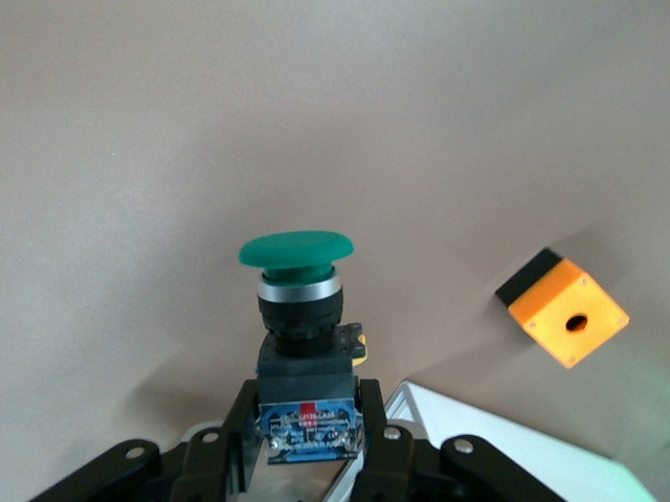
> please estimate depth for the point at column 37, row 205
[A] 3.9 centimetres [B] 8.2 centimetres [C] 35.5 centimetres [D] 17.0 centimetres
[C]
> What's the distance from my viewpoint to the point at column 124, row 64?
[A] 95.5 centimetres [B] 31.6 centimetres [C] 18.1 centimetres [D] 54.9 centimetres
[B]
> Could you estimate how far the point at column 267, row 78 is from the camera?
[A] 17.7 centimetres [B] 32.7 centimetres
[B]
> How far into the scene is the point at column 611, row 404, counting from the camera?
[A] 23.8 centimetres [B] 50.3 centimetres
[B]
> Determine whether the point at column 295, row 206 is located at a distance greater than 20 centimetres from the camera.
[A] No [B] Yes
[B]
